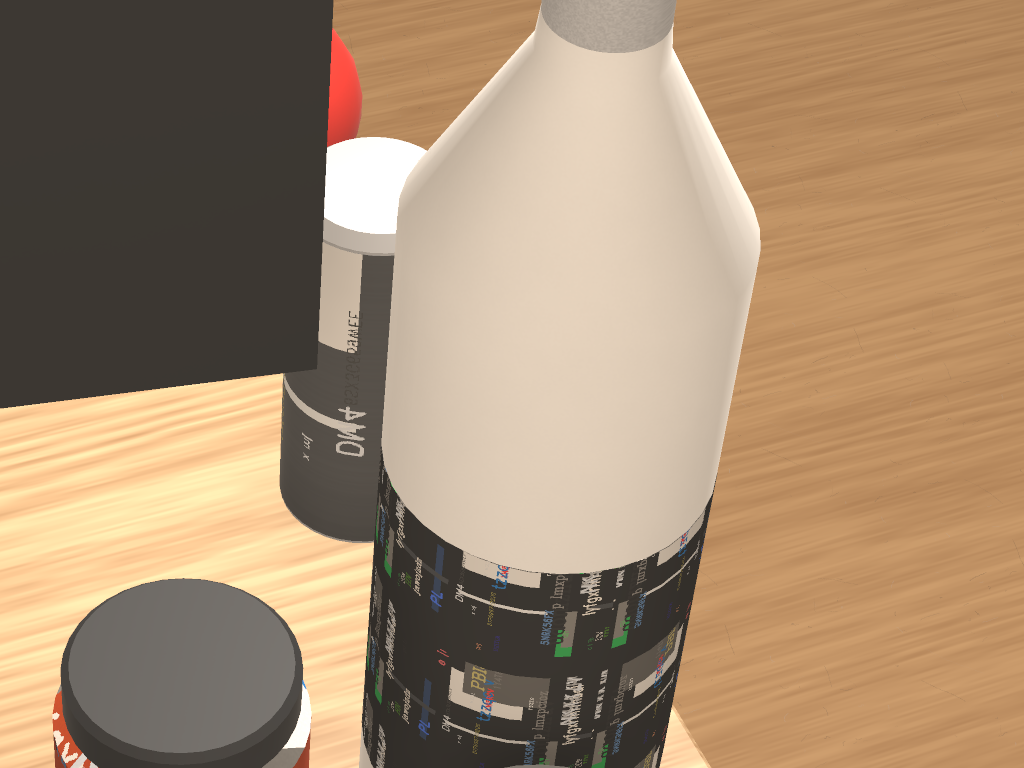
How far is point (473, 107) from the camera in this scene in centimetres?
63.2

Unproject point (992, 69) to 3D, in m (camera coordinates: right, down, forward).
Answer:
(0.375, -0.246, 2.108)

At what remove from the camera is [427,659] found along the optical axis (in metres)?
0.71

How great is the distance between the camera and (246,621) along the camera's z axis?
68.4 centimetres

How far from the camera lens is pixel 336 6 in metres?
2.10

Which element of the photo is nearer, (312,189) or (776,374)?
(312,189)

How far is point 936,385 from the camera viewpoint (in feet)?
6.05

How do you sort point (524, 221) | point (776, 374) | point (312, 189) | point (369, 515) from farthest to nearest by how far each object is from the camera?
point (776, 374), point (369, 515), point (312, 189), point (524, 221)

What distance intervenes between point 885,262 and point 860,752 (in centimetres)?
44.9

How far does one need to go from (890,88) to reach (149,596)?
57.90 inches

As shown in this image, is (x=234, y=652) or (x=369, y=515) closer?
(x=234, y=652)

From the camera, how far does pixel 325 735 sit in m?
0.83

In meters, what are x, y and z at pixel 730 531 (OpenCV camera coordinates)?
(0.140, 0.094, 1.729)

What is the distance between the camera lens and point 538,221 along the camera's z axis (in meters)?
0.61

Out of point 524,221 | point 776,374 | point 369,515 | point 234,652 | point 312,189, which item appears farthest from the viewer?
point 776,374

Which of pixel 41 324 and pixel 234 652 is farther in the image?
pixel 41 324

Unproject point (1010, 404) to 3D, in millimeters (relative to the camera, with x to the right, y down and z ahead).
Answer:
(339, 14, 1836)

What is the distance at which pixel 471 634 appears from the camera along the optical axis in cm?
69.5

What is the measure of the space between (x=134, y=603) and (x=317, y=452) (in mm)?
176

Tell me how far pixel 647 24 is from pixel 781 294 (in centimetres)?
131.3

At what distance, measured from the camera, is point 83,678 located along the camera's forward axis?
0.67 m

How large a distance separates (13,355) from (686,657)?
946 mm

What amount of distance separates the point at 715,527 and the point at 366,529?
0.88 m
